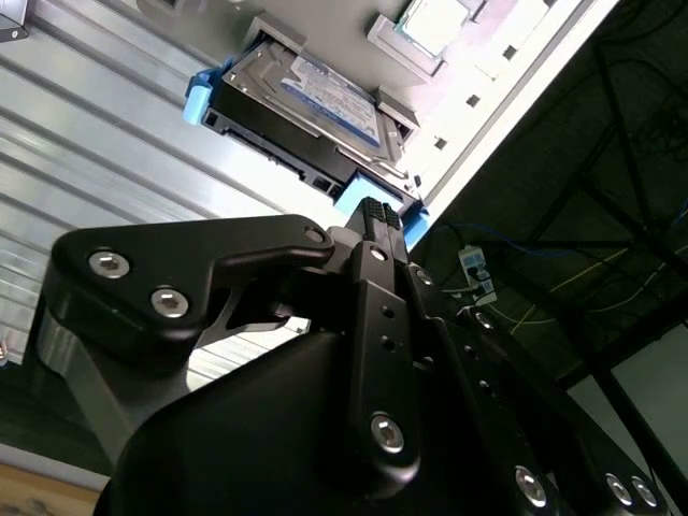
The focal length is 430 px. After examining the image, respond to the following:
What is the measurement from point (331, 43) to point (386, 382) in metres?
0.28

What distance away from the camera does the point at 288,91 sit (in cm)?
20.1

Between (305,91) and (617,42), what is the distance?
1163 mm

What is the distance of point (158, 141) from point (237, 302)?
0.29 meters

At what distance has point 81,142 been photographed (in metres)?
0.34

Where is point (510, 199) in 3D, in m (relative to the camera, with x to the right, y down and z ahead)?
(0.498, -0.168, 1.261)

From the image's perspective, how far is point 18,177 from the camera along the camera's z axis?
35.9 centimetres

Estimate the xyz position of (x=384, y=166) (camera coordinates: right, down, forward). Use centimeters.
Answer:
(2.0, -4.3, 20.2)

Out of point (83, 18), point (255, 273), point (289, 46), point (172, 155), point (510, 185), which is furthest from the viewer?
point (510, 185)

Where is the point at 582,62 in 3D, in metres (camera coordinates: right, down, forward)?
(0.604, -0.487, 1.062)

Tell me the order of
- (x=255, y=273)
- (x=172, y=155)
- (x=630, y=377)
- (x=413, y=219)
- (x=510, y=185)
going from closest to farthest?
1. (x=255, y=273)
2. (x=413, y=219)
3. (x=172, y=155)
4. (x=510, y=185)
5. (x=630, y=377)

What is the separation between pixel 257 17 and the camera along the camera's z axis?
25.4 centimetres

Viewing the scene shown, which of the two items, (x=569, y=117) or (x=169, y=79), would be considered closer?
(x=169, y=79)

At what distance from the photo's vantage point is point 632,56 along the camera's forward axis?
1.05 m

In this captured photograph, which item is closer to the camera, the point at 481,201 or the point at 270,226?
the point at 270,226

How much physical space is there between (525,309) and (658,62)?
80.5cm

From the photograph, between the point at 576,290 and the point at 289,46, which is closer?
the point at 289,46

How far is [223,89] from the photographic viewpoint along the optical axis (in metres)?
0.17

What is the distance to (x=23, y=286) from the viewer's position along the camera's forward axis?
0.42 metres

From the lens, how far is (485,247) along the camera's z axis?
53.02 inches

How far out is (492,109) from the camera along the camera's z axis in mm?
328

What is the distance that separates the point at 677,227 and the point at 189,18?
1535 mm

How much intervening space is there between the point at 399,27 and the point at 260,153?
0.16m
